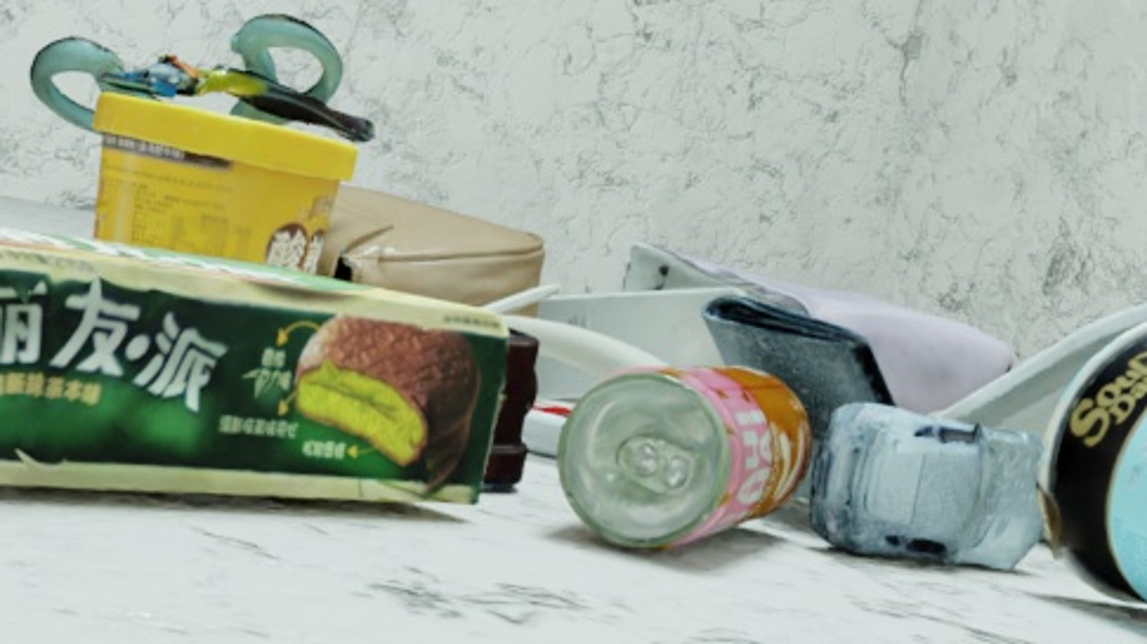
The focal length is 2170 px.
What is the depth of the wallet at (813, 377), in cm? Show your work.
Edge pixels: (703, 307), (821, 466)
Physical size ≈ 7.9 cm
Apparent size = √((821 - 703)² + (466 - 307)²) = 198 px
Distance = focal length · physical size / apparent size = 2170 · 7.9 / 198 = 86.6 cm
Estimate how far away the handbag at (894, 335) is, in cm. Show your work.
Edge pixels: (625, 270), (997, 380)
Physical size ≈ 22.1 cm
Apparent size = √((997 - 625)² + (380 - 270)²) = 388 px
Distance = focal length · physical size / apparent size = 2170 · 22.1 / 388 = 123.6 cm
